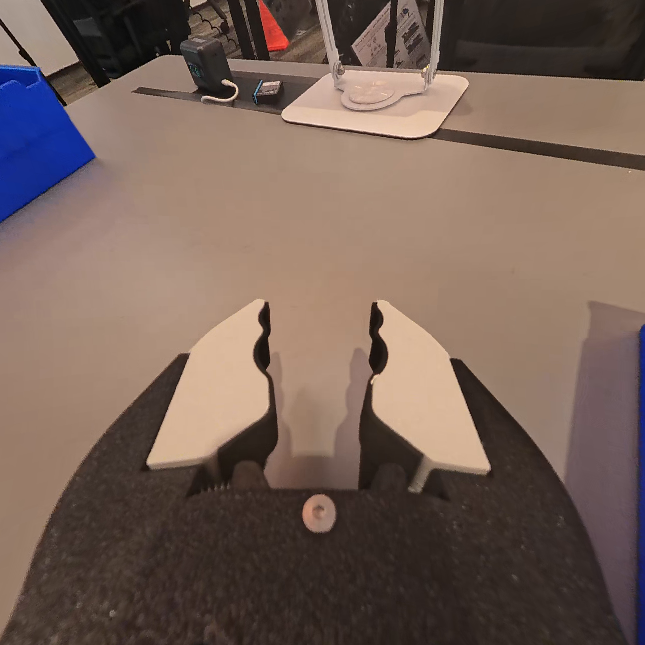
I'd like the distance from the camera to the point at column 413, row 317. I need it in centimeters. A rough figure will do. 20 centimeters
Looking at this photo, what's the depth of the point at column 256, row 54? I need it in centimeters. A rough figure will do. 199 centimeters
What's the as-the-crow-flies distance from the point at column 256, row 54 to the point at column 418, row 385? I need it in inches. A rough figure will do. 109 inches
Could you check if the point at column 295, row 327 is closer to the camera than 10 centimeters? No
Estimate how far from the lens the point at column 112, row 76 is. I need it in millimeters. 1851 millimeters
